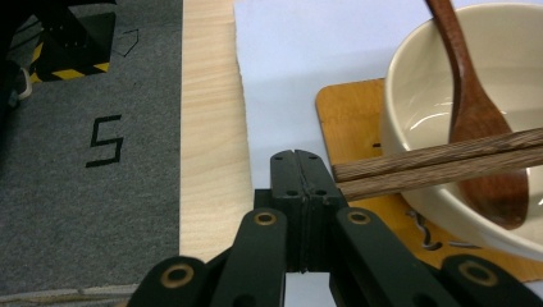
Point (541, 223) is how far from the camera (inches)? 5.3 in.
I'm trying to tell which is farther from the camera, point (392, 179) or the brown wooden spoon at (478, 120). The brown wooden spoon at (478, 120).
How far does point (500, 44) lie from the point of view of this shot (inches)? 5.7 in.
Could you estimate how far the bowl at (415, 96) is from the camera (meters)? 0.157 m.
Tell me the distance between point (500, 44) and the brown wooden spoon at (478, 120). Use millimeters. 48 mm.
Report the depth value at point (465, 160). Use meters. 0.099 m.
